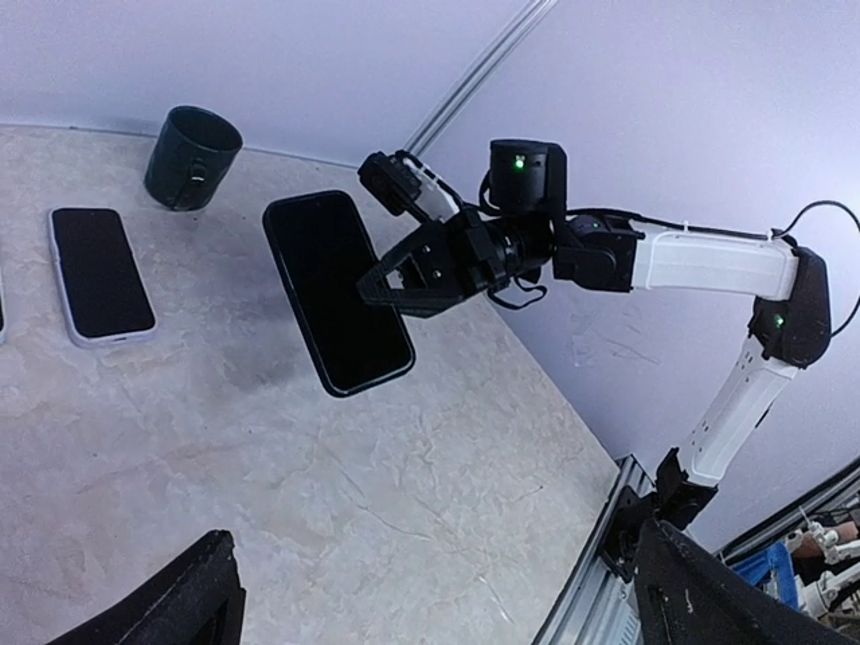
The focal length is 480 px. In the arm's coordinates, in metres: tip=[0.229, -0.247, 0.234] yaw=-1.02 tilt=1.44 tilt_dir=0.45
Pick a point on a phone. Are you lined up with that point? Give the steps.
Phone: pixel (359, 346)
Where the gripper would land if it went straight down: below the picture
Offset right in the picture: about 0.027 m
Offset up in the picture: about 0.216 m
Picture right, in the arm's axes = (cos(yaw), sin(yaw)) = (cos(-1.02), sin(-1.02)) = (0.523, -0.852)
Picture up, in the arm's axes = (-sin(yaw), cos(yaw)) = (0.852, 0.523)
Move = offset right * picture right + offset up * picture up = 0.027 * (0.523, -0.852) + 0.216 * (0.852, 0.523) = (0.198, 0.090) m
New position = tip + move = (0.229, -0.247) + (0.198, 0.090) = (0.427, -0.157) m
Distance to move = sqrt(0.198^2 + 0.090^2) = 0.217 m
Lined up (within 0.02 m)? 0.217 >= 0.02, so no
